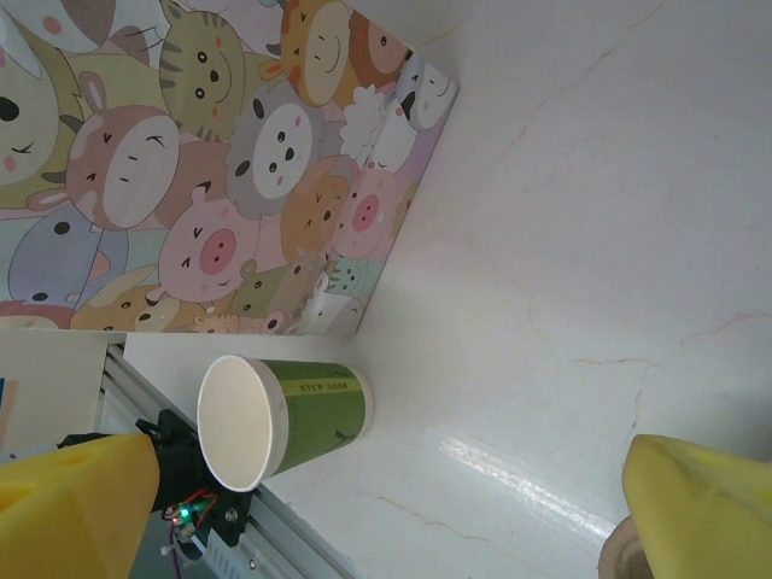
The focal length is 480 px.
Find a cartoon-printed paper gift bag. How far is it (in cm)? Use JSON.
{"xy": [212, 168], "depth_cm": 23.3}
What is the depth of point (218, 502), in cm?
48.9
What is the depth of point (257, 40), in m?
0.224
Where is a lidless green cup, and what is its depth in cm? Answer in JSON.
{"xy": [272, 415], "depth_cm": 28.6}
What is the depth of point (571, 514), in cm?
27.2
